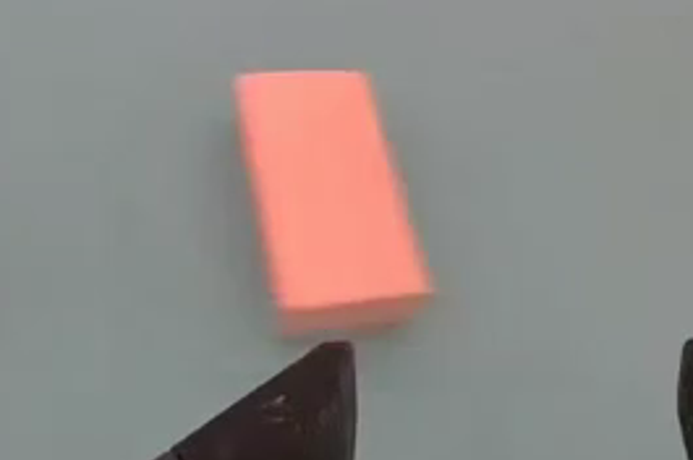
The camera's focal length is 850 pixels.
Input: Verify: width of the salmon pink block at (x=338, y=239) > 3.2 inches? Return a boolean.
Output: false
